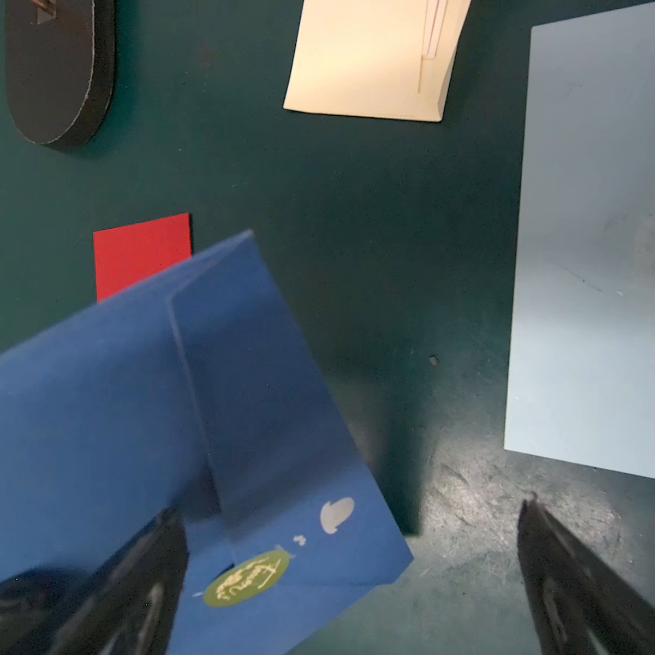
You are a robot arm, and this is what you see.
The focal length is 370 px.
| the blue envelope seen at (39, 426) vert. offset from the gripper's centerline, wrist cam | 36 millimetres up |
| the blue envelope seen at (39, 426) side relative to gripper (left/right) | left |
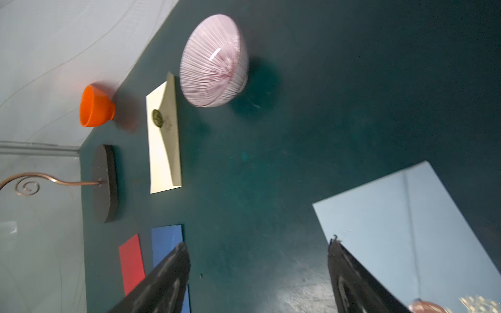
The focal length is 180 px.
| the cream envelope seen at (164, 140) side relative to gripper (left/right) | left |
